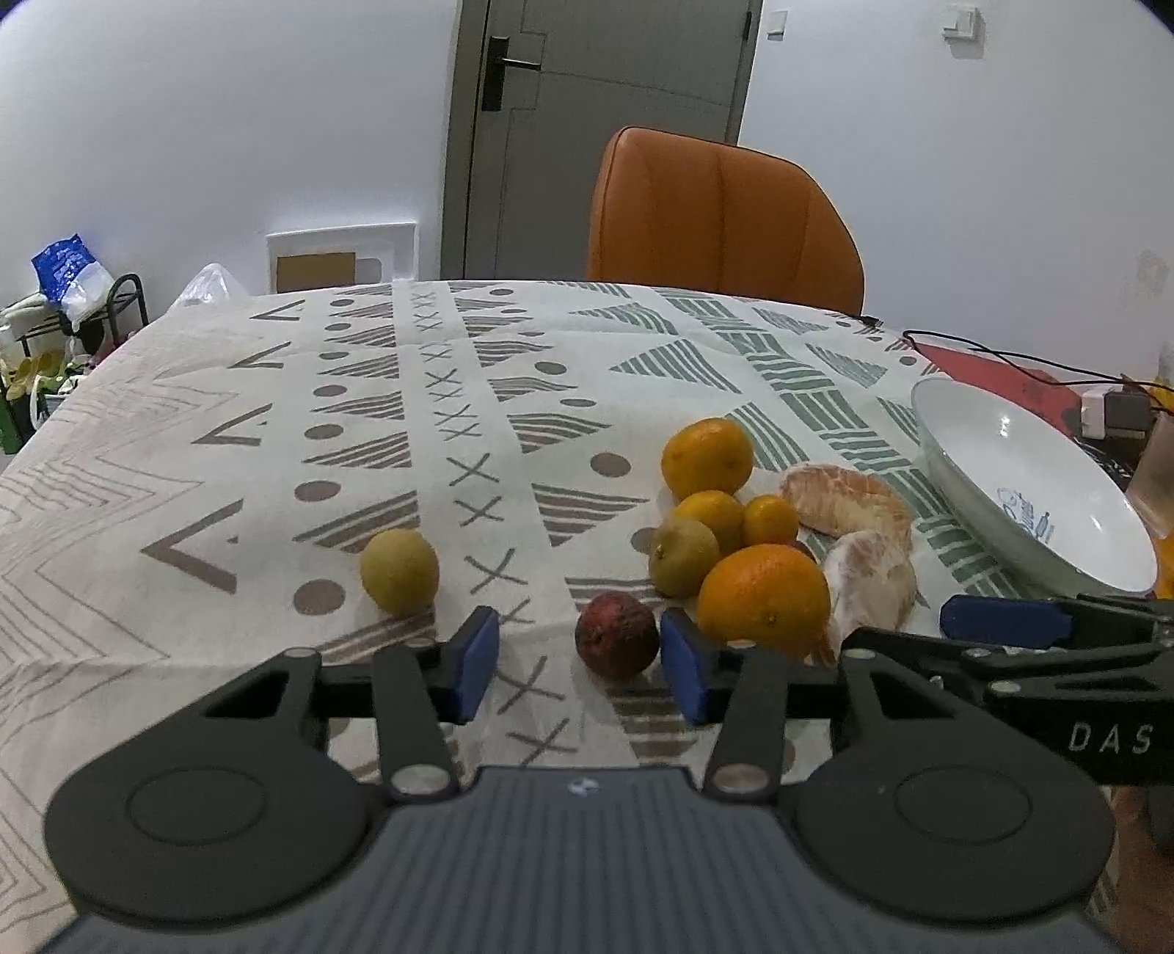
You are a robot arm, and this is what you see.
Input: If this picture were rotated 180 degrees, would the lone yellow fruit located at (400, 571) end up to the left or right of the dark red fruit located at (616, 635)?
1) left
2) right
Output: 2)
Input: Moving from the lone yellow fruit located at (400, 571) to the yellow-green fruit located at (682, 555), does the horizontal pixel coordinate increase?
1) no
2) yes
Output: 2)
